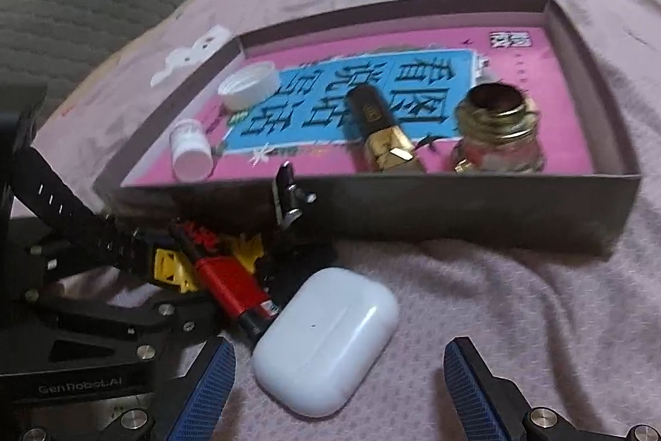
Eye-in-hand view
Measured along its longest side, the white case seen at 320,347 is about 6 centimeters.
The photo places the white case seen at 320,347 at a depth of 13 centimeters.
